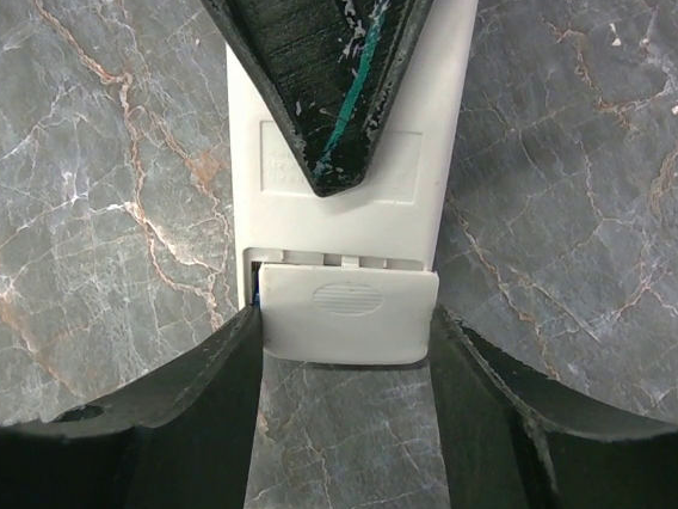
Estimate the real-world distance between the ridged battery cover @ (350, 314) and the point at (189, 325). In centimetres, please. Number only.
5.7

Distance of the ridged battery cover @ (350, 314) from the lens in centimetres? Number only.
14.6

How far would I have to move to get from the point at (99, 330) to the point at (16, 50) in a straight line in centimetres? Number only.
11.0

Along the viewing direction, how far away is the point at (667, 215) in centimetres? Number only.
16.7

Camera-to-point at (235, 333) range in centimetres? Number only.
11.9

